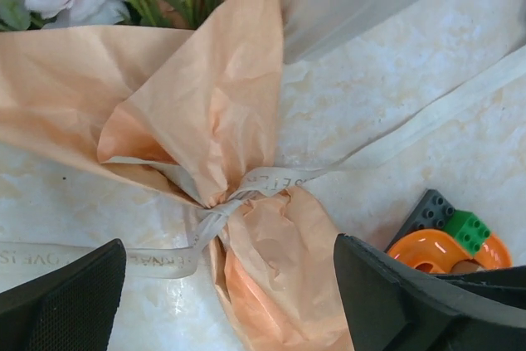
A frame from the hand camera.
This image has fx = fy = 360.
For alignment with the cream ribbon, the direction of travel is left.
Along where the gripper points, the separation between its tips and the cream ribbon is 7.1cm.
